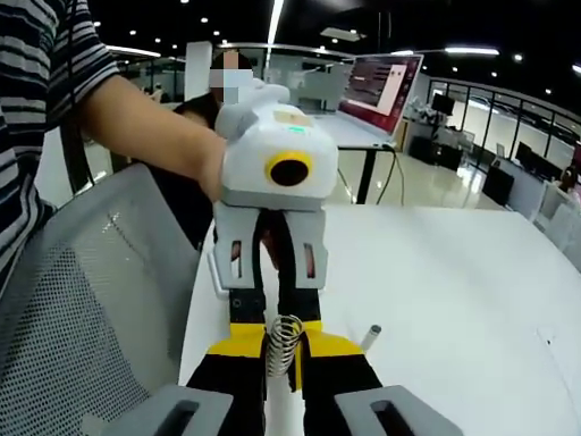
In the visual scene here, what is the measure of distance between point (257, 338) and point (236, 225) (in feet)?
0.268

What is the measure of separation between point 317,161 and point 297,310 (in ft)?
0.304

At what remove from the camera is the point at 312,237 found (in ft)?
0.562

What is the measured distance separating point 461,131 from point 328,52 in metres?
3.281

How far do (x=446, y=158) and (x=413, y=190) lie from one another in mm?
2003

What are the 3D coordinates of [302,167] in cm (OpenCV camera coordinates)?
(0.7, -2.9, 13.6)

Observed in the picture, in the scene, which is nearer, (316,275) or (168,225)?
(316,275)

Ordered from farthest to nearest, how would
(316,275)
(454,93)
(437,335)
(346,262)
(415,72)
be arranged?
1. (454,93)
2. (415,72)
3. (346,262)
4. (437,335)
5. (316,275)

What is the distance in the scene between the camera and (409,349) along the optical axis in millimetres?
240

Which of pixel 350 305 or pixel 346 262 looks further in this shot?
pixel 346 262

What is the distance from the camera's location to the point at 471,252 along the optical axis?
0.431 metres

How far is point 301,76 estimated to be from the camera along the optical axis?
4558 millimetres

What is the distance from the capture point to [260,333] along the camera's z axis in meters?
0.106

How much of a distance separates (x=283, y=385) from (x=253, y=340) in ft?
0.502

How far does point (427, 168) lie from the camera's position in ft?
12.584

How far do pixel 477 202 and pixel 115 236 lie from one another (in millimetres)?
3920

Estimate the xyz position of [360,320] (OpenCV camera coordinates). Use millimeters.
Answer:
(91, 130, 280)

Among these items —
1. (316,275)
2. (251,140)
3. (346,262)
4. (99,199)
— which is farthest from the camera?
(346,262)

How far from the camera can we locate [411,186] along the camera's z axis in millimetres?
2888

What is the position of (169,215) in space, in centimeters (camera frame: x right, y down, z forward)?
(-17.5, -0.6, 31.9)

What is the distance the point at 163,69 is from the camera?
13.313 feet

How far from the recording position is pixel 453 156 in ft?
12.500

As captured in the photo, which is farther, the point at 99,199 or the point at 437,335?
the point at 437,335
